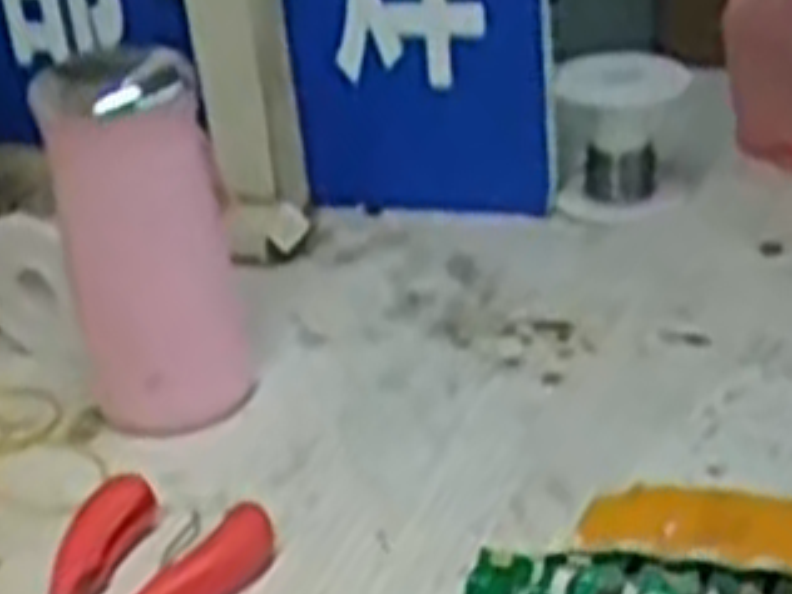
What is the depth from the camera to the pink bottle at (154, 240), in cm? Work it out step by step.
Opposite edges: (107, 48), (184, 433)
Actual size across the view ≈ 15.6 cm
Size in pixels = √((184 - 107)² + (433 - 48)²) = 393 px
Focal length ≈ 1750 px
Depth = focal length · actual size / size in pixels = 1750 · 15.6 / 393 = 69.5 cm
